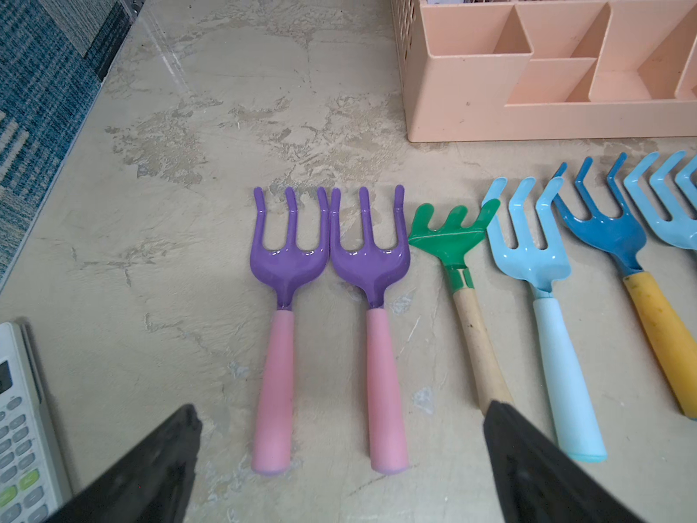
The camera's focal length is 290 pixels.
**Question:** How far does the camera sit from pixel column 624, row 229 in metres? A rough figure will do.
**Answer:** Roughly 0.27 meters

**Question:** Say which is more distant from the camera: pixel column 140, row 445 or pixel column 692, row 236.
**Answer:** Pixel column 692, row 236

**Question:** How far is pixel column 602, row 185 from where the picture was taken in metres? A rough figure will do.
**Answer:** Roughly 0.29 meters

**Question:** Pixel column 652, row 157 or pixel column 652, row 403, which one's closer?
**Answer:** Pixel column 652, row 403

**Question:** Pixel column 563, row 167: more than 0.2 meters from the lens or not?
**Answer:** Yes

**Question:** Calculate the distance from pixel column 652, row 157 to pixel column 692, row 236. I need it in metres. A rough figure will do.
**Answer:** Roughly 0.07 meters

